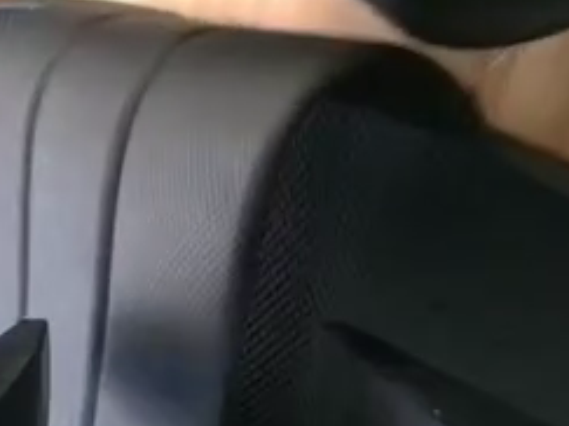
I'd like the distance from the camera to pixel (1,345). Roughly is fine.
3 in.
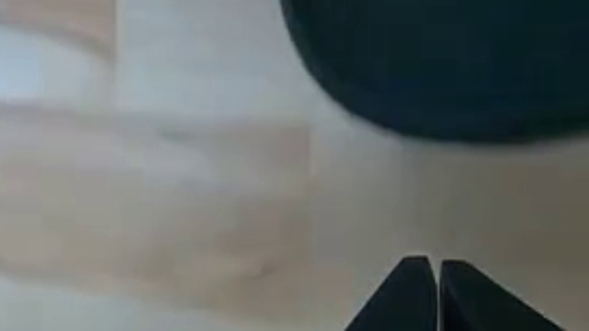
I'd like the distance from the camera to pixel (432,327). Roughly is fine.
3 in.
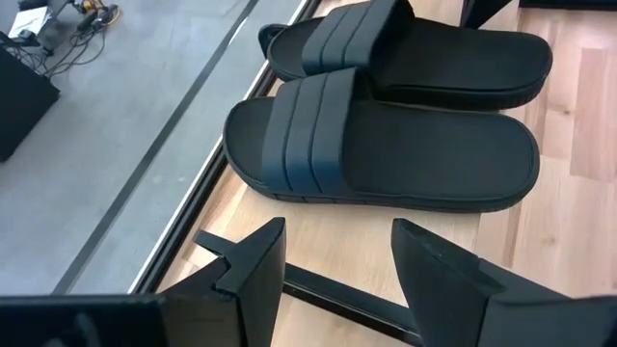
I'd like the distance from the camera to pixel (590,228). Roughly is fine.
14 in.
